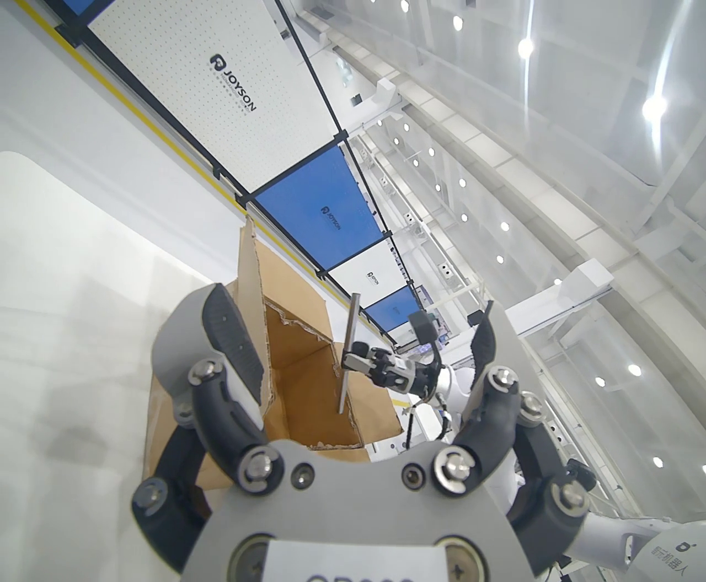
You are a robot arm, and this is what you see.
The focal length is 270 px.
[INFO] camera-to-pixel (x=538, y=108) distance (metres): 4.50
[INFO] range pixel (x=358, y=419) to pixel (x=237, y=199) (metres): 2.47
[INFO] farther target (pixel (x=274, y=221), pixel (x=622, y=175)): pixel (x=622, y=175)
[INFO] measured depth of pixel (x=618, y=420) (metres): 5.29
[INFO] pixel (x=358, y=419) range from camera (metres): 0.54
[INFO] pixel (x=237, y=199) depth value (metres): 2.43
[INFO] pixel (x=498, y=120) z distance from camera (metres): 5.43
